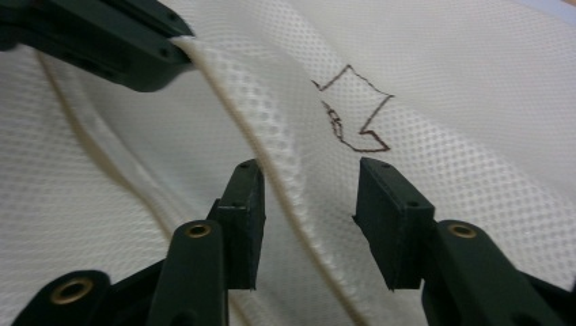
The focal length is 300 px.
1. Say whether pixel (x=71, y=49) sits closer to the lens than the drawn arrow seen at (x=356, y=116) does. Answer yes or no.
yes
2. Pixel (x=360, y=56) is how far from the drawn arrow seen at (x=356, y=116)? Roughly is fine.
Approximately 0.05 m.
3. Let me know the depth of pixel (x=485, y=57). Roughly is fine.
The camera is 0.20 m from pixel (x=485, y=57).
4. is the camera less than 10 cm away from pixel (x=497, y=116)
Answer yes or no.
no
